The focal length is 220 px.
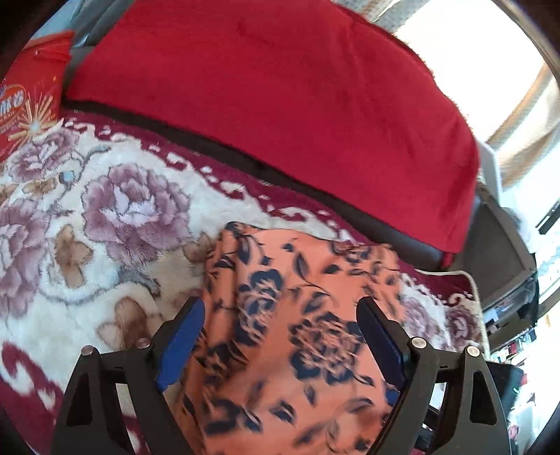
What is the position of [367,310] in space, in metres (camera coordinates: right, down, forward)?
(0.043, 0.035, 0.094)

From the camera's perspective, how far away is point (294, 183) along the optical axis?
398mm

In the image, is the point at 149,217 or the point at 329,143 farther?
the point at 329,143

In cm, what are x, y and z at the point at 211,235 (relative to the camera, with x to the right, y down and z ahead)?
(-8.0, -0.5, 24.2)

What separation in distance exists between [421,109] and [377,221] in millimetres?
330

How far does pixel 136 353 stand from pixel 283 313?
4.75 inches

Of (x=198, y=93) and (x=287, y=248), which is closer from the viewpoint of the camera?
(x=287, y=248)

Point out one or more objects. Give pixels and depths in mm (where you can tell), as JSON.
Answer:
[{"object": "plush flowered blanket", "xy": [105, 217], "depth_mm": 162}, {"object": "red snack tub", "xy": [25, 102]}, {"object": "red cushion", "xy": [280, 105], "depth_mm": 343}]

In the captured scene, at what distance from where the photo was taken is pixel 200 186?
0.876 ft

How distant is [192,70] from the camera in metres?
0.282

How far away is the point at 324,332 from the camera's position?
164 millimetres

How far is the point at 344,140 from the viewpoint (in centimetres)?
38.5

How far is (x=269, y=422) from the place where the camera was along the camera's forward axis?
10.5cm

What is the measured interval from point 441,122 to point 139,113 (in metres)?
0.725

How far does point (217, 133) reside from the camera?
33.5 cm

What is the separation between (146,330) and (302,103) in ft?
1.388

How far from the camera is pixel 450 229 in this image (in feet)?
1.678
